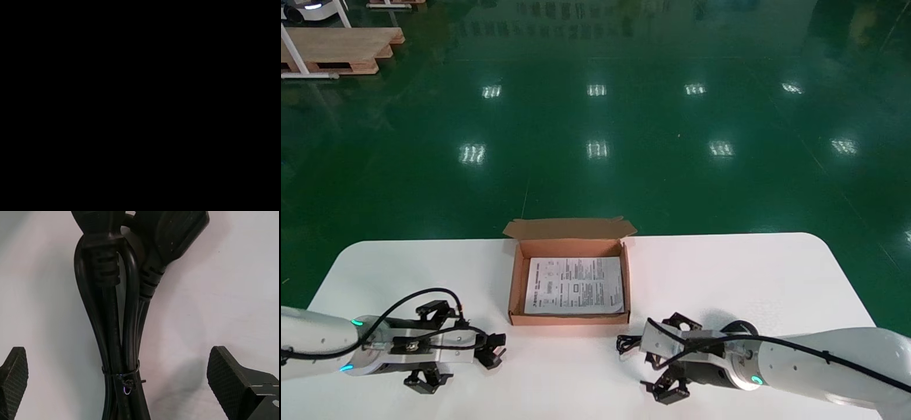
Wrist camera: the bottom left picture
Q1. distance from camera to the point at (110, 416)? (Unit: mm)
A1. 155 millimeters

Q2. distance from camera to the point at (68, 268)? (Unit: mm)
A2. 190 millimeters

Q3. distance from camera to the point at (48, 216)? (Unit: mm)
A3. 186 millimeters

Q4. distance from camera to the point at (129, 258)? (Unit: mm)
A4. 136 millimeters

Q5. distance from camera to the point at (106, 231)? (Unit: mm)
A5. 128 millimeters

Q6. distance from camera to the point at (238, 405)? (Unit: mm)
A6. 127 millimeters

